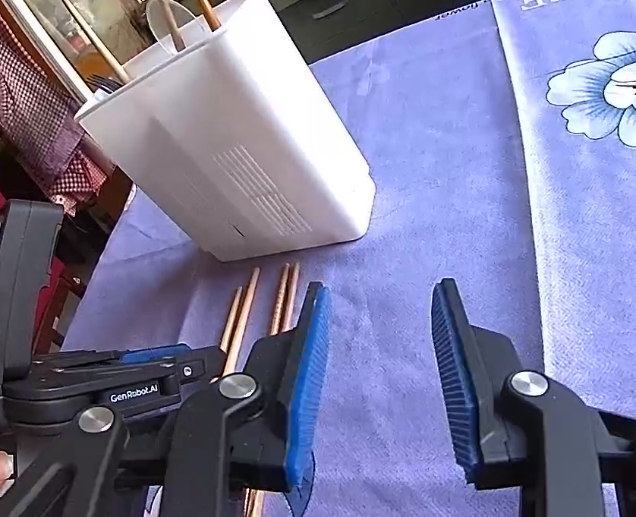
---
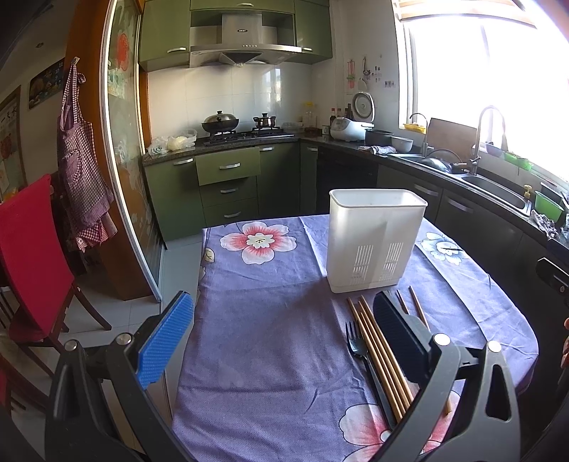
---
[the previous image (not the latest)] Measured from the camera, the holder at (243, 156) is 25.2 cm away.
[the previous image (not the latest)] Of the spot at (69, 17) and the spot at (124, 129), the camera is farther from the spot at (69, 17).
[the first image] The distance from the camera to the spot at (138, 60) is 28.7 cm.
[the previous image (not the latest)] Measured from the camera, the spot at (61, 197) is 138.5 cm away.
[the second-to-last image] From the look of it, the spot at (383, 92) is 39.5 cm from the camera.
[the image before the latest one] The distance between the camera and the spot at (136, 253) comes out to 45.7 cm.
